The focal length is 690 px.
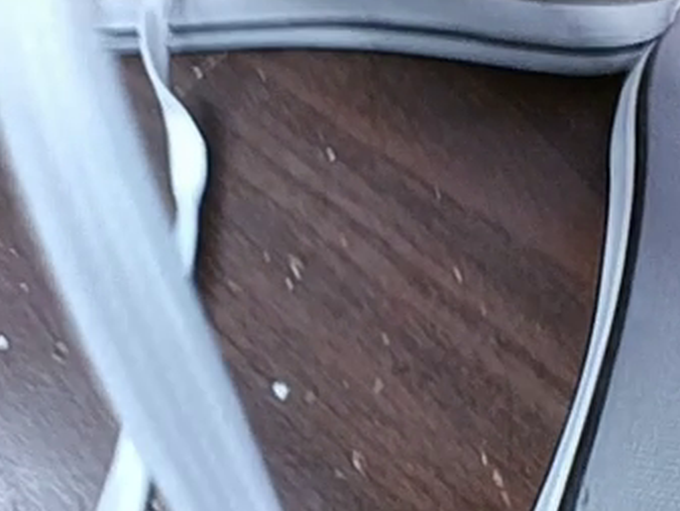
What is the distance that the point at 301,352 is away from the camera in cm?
14.5

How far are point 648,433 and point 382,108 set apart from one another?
0.102 m

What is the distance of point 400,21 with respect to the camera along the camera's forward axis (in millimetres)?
160

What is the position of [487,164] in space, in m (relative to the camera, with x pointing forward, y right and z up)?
(0.159, 0.035, 0.022)

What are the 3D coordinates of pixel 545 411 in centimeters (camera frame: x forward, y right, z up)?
(13.5, 4.3, -3.2)

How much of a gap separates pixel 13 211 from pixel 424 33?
115 mm

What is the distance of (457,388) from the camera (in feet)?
0.455

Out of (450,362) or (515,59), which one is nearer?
(450,362)

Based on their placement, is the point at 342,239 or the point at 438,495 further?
the point at 342,239

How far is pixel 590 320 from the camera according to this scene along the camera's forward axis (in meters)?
0.142

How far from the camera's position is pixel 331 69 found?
0.174 meters

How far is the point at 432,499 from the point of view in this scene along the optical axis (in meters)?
0.130

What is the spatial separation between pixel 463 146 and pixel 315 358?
0.062 metres

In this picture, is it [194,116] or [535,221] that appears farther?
[194,116]

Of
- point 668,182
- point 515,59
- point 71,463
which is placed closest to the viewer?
point 668,182

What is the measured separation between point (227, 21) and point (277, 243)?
0.196 feet

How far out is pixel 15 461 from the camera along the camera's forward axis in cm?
14.0

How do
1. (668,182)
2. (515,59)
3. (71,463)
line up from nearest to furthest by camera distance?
1. (668,182)
2. (71,463)
3. (515,59)

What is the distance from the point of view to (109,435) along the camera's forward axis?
0.141 m

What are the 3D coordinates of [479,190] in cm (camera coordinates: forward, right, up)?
(15.6, 3.2, 1.5)

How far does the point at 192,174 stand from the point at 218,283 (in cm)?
2.8

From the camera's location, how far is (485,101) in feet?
0.545
